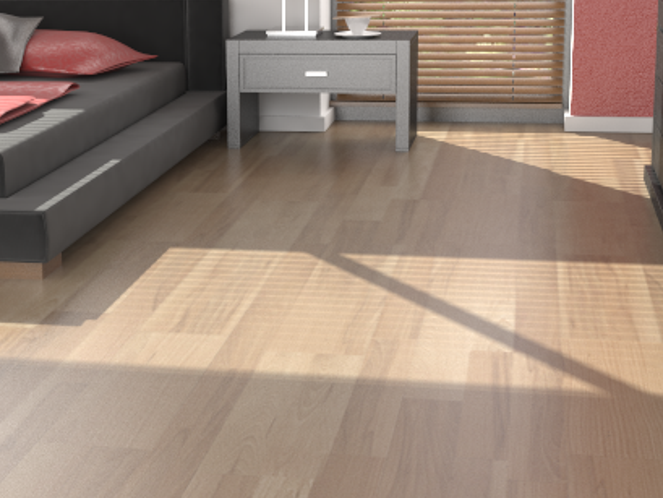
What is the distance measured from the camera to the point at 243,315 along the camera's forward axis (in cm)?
339

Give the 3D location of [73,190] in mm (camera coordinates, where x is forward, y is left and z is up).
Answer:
(3875, 702, 159)

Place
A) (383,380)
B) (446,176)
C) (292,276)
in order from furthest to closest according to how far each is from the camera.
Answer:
(446,176) > (292,276) > (383,380)

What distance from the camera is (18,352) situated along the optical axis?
3.10 m

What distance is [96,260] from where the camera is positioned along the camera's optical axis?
12.8 feet

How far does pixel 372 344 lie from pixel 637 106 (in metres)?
3.03

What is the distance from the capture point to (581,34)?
230 inches

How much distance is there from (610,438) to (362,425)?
443 mm

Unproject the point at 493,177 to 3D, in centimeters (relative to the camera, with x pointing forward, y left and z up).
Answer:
(500, -55, 25)

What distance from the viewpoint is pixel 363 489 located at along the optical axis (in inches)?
95.3

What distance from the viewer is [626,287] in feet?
11.9

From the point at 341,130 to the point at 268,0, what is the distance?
0.62 metres

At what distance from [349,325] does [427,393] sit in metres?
0.48

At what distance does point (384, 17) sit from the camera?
6.09m

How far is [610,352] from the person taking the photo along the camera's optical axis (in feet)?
10.3

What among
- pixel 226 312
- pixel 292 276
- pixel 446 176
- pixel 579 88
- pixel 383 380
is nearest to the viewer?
pixel 383 380

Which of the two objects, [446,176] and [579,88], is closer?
[446,176]

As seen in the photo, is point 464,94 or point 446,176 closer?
point 446,176

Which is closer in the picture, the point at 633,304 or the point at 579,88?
the point at 633,304

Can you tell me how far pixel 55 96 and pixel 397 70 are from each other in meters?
1.40

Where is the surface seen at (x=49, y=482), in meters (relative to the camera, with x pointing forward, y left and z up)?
(2.42, 0.48, -0.40)

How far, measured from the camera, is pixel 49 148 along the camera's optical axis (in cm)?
413

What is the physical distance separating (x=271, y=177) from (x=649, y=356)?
2137 millimetres
